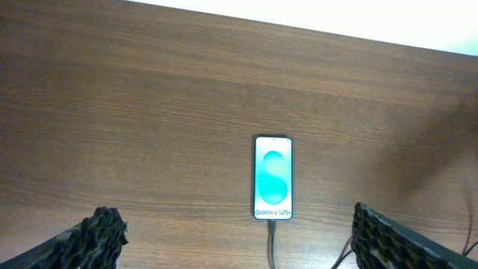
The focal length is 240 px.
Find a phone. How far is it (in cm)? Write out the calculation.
Position in the image: (272, 146)
Opposite edges: (273, 136), (273, 219)
Apparent span = 219 - 136 = 83 px
Real span ≈ 15.9 cm
Distance from the camera = focal length · real span / apparent span = 240 · 15.9 / 83 = 46.0 cm
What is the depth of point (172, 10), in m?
0.51
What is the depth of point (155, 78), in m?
0.48
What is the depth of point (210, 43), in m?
0.51
